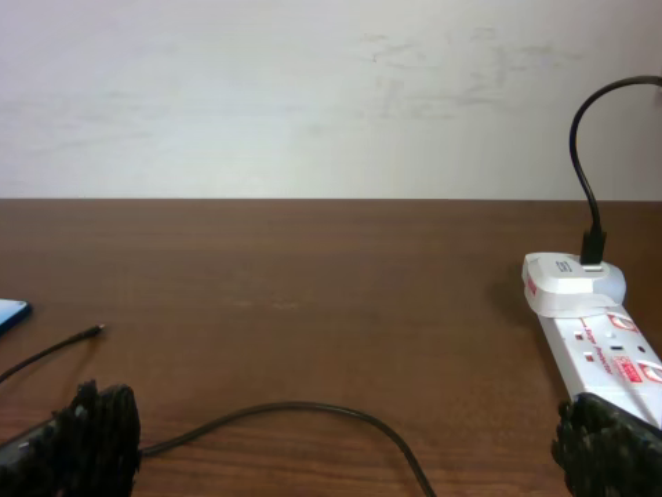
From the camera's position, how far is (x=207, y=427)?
304 mm

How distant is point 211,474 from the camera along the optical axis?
10.82 inches

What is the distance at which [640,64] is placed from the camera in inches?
19.87

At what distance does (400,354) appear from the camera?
1.163 feet

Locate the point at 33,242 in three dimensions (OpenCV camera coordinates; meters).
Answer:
(-0.362, -0.008, 0.564)

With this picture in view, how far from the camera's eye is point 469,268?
1.502ft

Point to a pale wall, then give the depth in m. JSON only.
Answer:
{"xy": [334, 83], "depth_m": 0.559}

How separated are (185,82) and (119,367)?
1.242ft

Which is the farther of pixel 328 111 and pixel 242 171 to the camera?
pixel 242 171

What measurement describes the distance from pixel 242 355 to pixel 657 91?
563 millimetres

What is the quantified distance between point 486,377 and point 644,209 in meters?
0.404

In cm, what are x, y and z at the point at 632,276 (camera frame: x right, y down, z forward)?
(30.2, 2.8, 43.0)

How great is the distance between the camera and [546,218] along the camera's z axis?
548 mm

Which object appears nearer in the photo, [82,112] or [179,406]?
[179,406]

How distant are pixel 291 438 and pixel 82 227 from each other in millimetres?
451

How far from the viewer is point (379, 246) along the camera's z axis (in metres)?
0.510

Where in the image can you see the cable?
(317, 407)

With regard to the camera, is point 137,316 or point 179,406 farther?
point 137,316

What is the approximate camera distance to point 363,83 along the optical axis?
55.5cm
